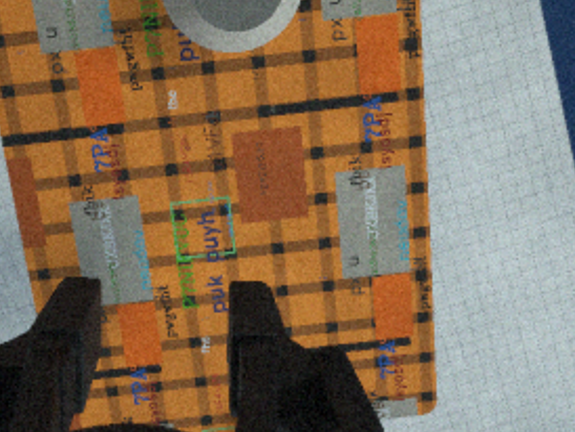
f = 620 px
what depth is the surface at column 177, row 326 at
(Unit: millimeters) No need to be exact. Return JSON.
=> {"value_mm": 388}
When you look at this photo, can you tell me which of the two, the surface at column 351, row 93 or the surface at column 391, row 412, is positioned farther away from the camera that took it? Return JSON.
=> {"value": "surface at column 391, row 412"}
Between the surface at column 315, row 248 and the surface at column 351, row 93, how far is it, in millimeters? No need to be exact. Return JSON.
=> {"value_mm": 94}
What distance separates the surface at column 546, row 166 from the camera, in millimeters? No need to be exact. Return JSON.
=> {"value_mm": 376}
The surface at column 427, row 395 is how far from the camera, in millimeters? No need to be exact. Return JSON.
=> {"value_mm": 426}
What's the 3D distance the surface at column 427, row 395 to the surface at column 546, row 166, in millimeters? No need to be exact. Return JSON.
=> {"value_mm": 160}
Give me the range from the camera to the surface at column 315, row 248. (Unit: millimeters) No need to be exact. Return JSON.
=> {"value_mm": 378}
